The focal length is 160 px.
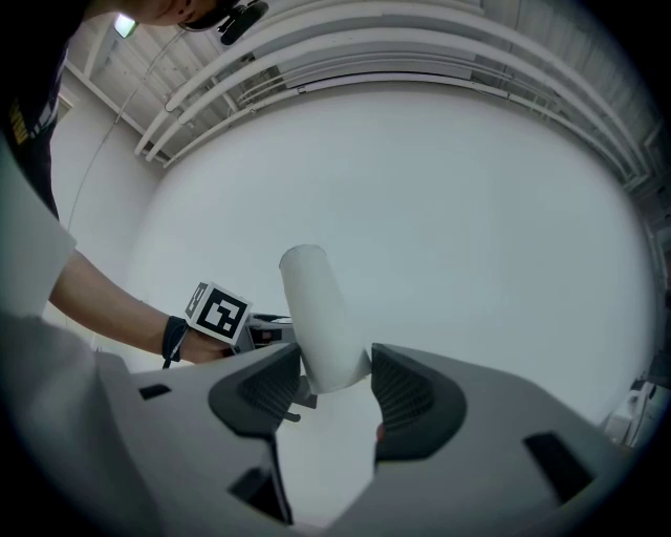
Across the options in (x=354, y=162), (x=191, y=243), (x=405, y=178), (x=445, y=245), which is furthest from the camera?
(x=191, y=243)

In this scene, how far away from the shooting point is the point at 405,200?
393 millimetres

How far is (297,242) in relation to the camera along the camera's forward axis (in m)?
0.431

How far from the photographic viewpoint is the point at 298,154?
0.540m

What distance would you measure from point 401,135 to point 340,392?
0.826m

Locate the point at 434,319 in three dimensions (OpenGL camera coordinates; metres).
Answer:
(0.217, -0.120, -0.307)

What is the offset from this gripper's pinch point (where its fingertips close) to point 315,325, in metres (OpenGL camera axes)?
(-0.008, 0.012, 0.003)

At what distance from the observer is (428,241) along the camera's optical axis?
35.3cm

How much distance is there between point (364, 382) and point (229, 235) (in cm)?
62.3

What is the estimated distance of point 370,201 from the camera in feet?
1.358

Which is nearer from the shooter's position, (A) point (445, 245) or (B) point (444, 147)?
(A) point (445, 245)

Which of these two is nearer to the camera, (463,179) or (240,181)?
(463,179)

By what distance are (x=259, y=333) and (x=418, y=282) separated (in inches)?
13.07

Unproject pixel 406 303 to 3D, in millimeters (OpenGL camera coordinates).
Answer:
(155, -86, -330)

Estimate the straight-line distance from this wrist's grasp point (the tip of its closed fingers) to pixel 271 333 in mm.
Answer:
150

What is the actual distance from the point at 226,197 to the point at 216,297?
2.019ft

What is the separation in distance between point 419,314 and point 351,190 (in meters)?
0.378

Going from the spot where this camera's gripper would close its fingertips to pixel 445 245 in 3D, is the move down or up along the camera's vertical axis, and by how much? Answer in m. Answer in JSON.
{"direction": "up", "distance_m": 0.100}

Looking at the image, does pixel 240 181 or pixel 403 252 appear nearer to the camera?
pixel 403 252

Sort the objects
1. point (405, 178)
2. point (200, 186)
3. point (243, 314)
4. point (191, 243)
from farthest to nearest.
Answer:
point (200, 186) → point (191, 243) → point (405, 178) → point (243, 314)

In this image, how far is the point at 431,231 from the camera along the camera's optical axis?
1.172 feet

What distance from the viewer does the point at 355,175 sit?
0.449m

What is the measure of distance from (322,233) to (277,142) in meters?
0.582

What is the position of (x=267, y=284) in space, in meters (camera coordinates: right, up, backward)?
(-0.193, -0.055, -0.419)

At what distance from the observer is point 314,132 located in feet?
1.857

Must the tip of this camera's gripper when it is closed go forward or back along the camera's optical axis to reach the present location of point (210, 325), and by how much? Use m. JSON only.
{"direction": "forward", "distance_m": 0.051}

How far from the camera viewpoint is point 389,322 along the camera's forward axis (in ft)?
1.076
